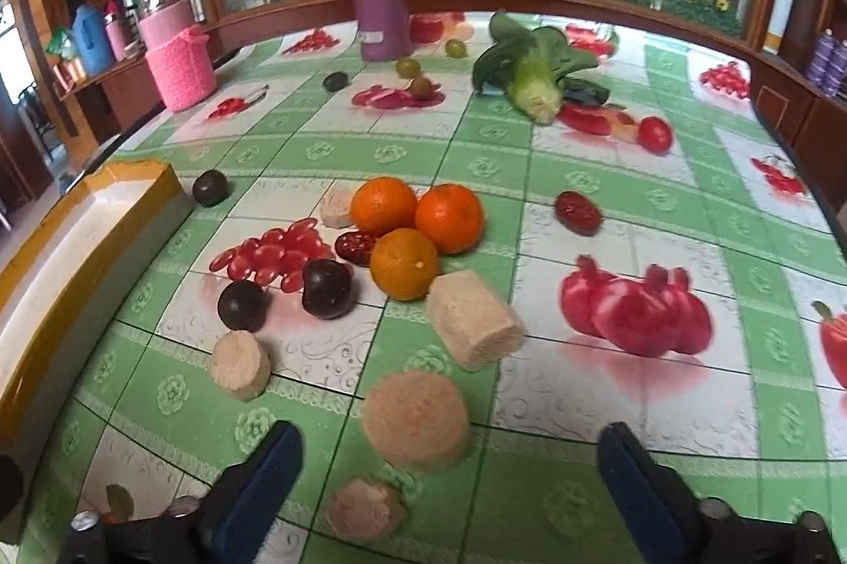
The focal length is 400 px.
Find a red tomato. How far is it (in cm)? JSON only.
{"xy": [655, 133], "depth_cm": 25.6}
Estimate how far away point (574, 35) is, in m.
0.381
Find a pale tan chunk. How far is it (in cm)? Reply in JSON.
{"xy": [481, 331], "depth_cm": 14.8}
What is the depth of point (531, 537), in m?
0.128
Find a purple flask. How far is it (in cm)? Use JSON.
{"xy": [387, 41], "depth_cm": 36.7}
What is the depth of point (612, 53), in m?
0.378
